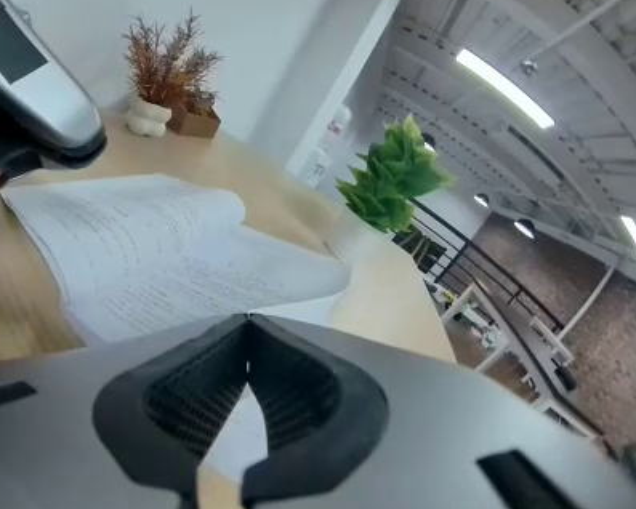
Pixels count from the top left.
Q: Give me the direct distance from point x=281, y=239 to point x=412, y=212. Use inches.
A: 10
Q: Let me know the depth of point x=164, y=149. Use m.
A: 0.42
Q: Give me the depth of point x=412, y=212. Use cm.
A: 45
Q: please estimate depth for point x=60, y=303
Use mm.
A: 113
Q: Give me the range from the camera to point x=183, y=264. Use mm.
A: 216
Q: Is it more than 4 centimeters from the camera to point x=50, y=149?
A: Yes
